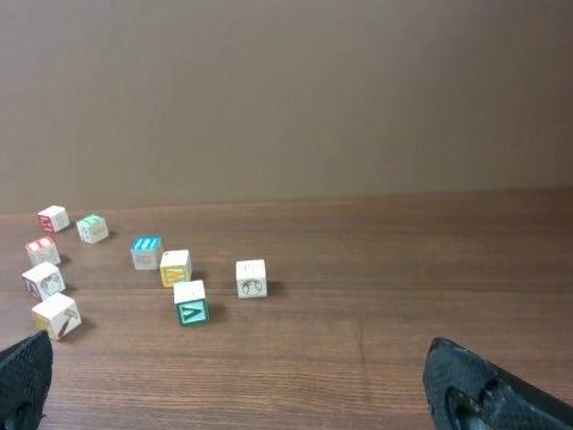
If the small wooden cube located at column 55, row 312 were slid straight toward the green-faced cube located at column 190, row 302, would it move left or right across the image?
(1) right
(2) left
1
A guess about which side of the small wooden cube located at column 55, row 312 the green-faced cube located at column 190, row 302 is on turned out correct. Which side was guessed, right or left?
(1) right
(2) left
1
